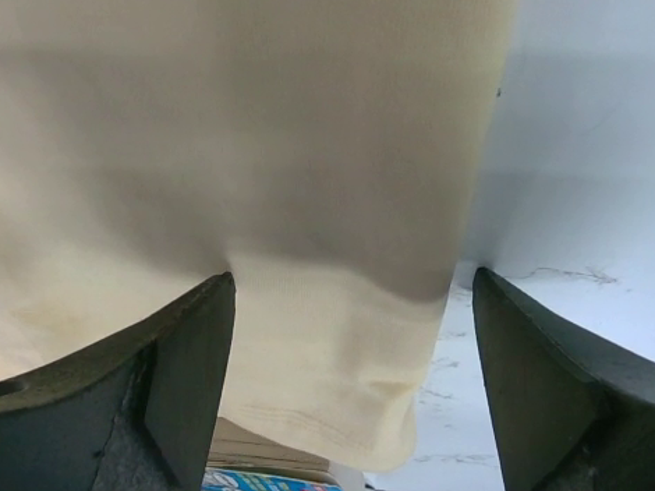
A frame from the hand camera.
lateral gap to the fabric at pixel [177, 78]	Left: 32 mm
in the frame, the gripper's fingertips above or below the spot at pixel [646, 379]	Above
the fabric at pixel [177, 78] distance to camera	103 mm
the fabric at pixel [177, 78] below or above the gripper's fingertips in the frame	Above
